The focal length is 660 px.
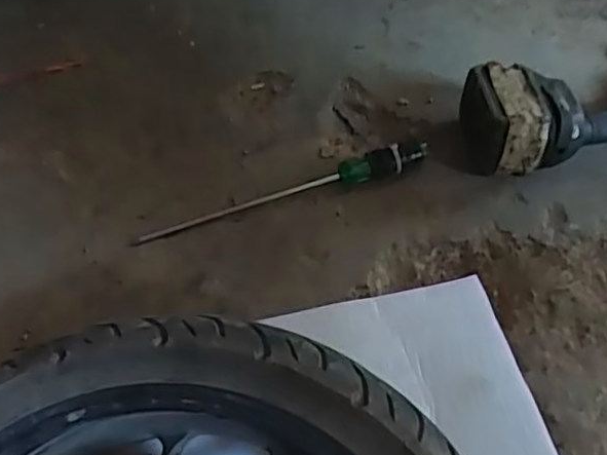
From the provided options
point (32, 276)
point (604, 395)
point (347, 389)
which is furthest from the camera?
point (32, 276)

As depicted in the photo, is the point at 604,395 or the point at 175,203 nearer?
the point at 604,395

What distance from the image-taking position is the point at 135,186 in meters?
0.768

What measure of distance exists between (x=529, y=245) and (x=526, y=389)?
159 mm

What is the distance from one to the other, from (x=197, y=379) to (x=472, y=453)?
259 millimetres

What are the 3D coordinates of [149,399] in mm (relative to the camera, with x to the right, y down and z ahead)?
(-112, 124, 476)

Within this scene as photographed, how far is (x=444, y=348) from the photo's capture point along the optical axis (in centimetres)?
63.4

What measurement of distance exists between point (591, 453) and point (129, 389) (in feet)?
1.287

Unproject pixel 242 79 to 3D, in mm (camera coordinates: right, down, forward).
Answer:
(-80, -195, 869)

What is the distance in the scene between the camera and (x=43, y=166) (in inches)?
30.79

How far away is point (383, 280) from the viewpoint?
684mm

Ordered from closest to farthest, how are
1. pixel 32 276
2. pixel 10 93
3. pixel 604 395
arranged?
1. pixel 604 395
2. pixel 32 276
3. pixel 10 93

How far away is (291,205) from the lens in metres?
0.725

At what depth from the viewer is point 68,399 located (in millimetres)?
474

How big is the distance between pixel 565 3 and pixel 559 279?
17.84 inches

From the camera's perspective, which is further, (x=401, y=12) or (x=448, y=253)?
(x=401, y=12)

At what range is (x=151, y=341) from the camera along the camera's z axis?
1.572 feet

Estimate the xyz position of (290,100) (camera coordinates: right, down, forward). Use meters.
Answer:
(-0.018, -0.169, 0.872)

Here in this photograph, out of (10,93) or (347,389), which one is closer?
(347,389)

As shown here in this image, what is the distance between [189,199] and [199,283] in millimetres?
114

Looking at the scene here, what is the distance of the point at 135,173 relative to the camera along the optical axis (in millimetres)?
781

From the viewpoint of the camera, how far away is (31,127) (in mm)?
827

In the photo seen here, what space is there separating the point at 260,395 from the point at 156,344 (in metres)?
0.085
